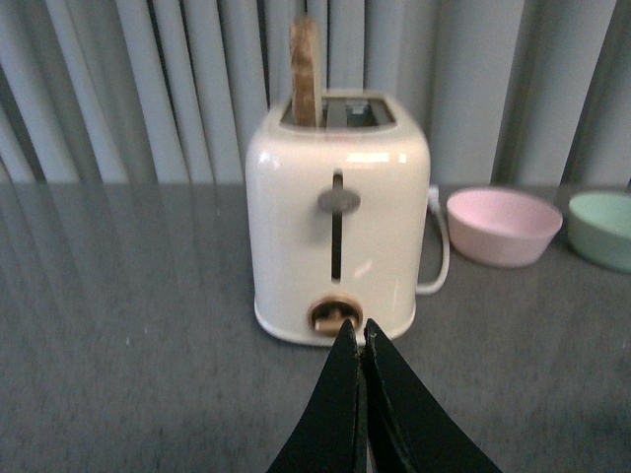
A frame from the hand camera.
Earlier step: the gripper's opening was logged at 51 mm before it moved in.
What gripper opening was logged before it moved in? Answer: 51 mm
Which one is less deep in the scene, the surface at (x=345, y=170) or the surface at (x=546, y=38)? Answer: The surface at (x=345, y=170).
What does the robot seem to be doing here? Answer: It seems to be approaching the appliance on the table, perhaps to work its lever.
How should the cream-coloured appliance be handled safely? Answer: Avoid the slot on top, which may be hot
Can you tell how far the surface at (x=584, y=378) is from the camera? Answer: About 28.0 centimetres.
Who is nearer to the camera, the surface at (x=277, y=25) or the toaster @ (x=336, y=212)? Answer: The toaster @ (x=336, y=212).
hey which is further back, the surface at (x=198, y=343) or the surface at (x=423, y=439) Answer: The surface at (x=198, y=343).
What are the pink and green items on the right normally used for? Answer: Holding food, if they are bowls
